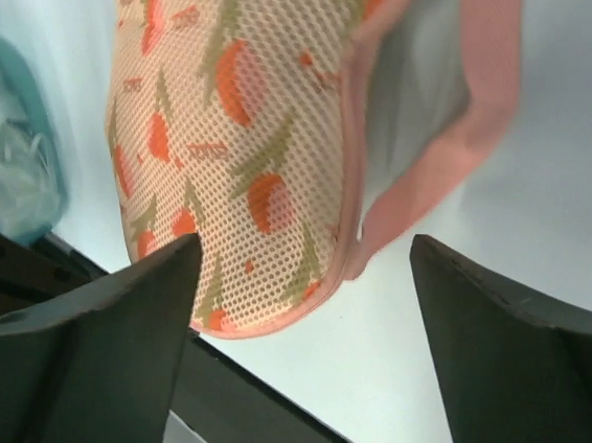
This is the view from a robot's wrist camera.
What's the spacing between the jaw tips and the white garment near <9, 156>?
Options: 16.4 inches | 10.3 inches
16.4 inches
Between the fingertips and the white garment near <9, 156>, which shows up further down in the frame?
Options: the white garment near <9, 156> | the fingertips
the fingertips
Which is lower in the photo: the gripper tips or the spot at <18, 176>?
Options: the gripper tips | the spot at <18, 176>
the gripper tips
